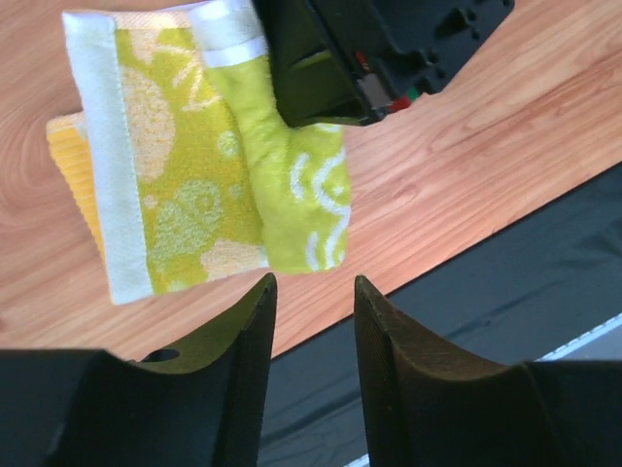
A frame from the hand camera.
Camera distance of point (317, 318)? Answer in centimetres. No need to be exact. The camera is 25 cm from point (317, 318).
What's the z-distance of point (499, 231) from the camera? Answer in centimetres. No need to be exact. Somewhere near 25 cm.
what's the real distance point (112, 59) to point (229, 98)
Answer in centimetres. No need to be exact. About 5 cm, straight-line.
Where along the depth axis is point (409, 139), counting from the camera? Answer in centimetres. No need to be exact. It's roughly 22 cm from the lens.
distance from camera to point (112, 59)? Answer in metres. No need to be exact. The camera is 0.17 m from point (112, 59).
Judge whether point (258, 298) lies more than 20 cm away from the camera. no
